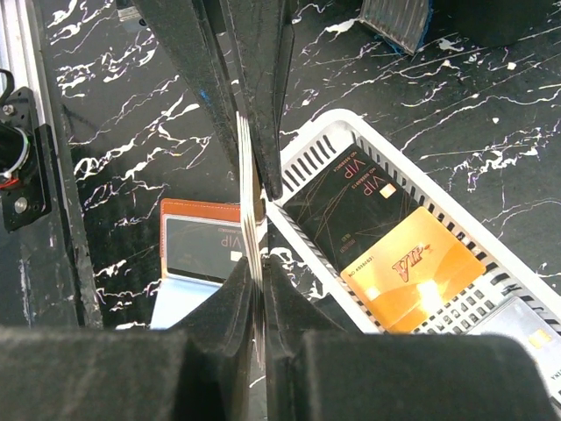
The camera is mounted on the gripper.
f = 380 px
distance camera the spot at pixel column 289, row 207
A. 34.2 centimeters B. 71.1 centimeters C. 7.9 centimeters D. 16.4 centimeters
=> A
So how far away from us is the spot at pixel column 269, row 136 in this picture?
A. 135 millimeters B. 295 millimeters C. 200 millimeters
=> A
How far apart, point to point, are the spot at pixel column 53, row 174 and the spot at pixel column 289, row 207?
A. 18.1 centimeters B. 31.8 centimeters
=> B
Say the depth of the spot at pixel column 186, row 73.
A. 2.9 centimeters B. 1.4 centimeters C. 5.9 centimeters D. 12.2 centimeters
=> D
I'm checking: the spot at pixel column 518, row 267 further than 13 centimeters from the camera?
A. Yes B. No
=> A
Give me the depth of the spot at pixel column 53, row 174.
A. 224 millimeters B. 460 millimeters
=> B
